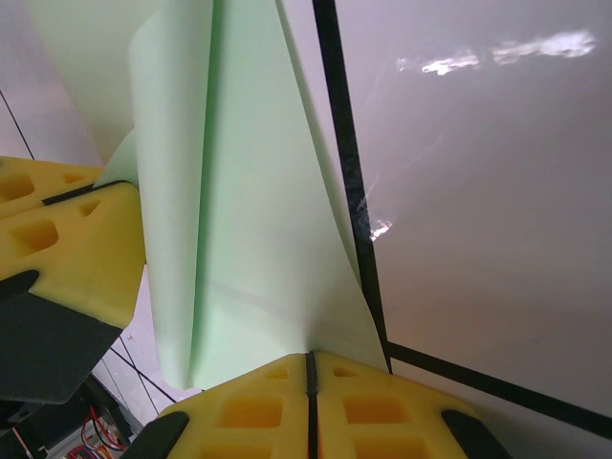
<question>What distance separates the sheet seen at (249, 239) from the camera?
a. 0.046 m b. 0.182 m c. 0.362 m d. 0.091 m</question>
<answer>d. 0.091 m</answer>
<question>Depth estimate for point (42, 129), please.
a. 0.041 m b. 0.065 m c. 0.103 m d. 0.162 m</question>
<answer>d. 0.162 m</answer>
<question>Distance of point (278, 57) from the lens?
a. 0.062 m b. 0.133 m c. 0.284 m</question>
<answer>a. 0.062 m</answer>
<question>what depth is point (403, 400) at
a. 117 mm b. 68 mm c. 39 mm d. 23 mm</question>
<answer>b. 68 mm</answer>
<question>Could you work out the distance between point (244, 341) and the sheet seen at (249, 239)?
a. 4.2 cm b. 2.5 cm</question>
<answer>a. 4.2 cm</answer>
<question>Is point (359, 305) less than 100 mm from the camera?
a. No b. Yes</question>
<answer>b. Yes</answer>
